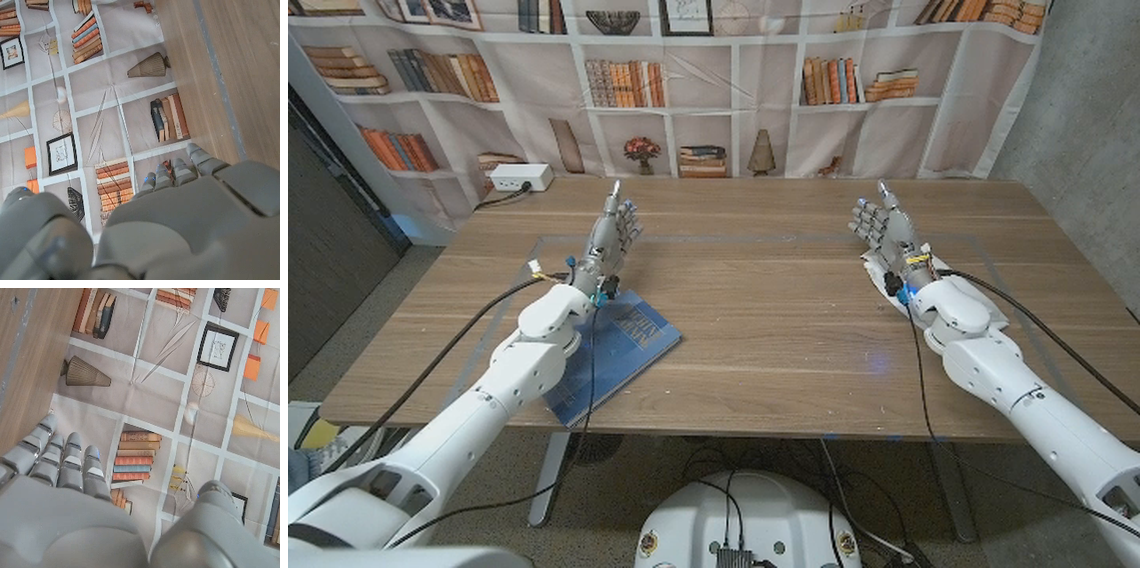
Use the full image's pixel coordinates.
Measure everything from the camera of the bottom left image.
How far does pixel (57, 408) lie from the point of view of this shot, in inches? Digits only.
Answer: 18.9
Find the distance between pixel (275, 523) and pixel (57, 408). Give it in inches. Digits only.
Answer: 26.3
From the camera, how far is pixel (275, 523), in inches? Digits only.
Answer: 25.6
Who is nearer to the camera, pixel (21, 409) or pixel (189, 473)?
Answer: pixel (21, 409)
